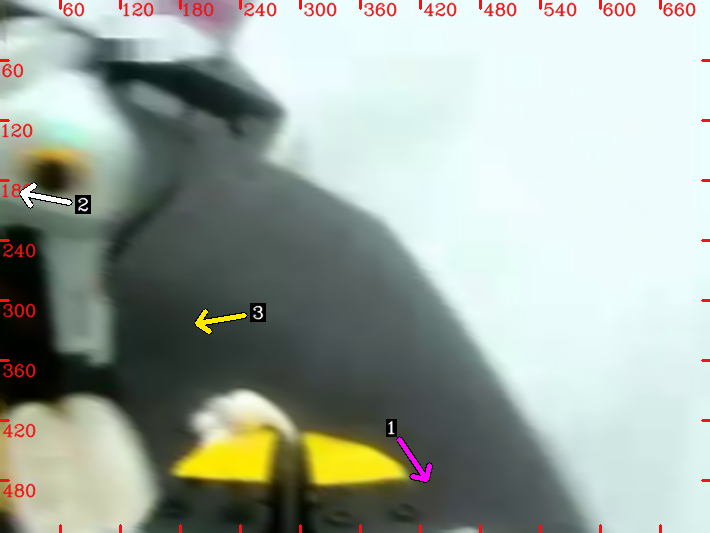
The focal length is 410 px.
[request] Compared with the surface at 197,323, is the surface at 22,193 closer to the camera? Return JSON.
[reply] {"answer": true}
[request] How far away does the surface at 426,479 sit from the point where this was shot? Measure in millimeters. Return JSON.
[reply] {"answer_mm": 303}
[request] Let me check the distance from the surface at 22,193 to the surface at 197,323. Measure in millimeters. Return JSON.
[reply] {"answer_mm": 169}
